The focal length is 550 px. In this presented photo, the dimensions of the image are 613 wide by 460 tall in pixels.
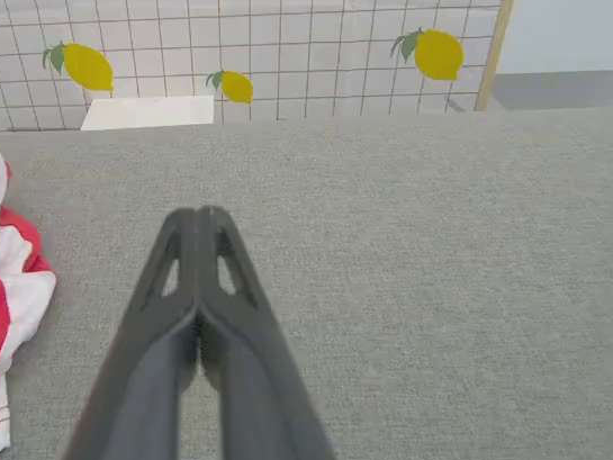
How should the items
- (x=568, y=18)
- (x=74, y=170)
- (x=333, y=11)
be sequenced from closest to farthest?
(x=74, y=170) → (x=333, y=11) → (x=568, y=18)

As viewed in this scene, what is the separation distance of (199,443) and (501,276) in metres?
0.179

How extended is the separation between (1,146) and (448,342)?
35.0cm

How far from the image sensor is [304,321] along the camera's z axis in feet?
0.913

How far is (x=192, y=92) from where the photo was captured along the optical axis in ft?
3.005

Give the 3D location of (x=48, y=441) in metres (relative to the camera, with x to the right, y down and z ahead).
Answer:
(-0.106, 0.089, 0.218)

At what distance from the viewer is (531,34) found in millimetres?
1135

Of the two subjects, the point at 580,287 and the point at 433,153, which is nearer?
the point at 580,287

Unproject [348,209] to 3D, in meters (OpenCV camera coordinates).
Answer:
(0.024, -0.014, 0.349)

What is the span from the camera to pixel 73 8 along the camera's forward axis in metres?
0.787

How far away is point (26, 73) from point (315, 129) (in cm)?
65.5

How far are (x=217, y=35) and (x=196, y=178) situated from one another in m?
0.567

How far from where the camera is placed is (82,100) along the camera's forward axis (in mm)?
891

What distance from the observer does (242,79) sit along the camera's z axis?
91.4 cm

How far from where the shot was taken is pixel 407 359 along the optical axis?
26.9 cm

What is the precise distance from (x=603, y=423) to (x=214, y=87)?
2.569 feet

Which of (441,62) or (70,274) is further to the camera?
(441,62)

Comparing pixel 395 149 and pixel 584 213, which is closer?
pixel 584 213

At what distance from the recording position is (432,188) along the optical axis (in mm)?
374

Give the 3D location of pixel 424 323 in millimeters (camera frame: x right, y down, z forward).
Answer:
(54, 43, 285)

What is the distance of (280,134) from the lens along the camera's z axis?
430mm

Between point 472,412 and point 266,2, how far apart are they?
73.7 cm

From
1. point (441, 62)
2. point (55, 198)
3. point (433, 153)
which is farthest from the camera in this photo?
point (441, 62)
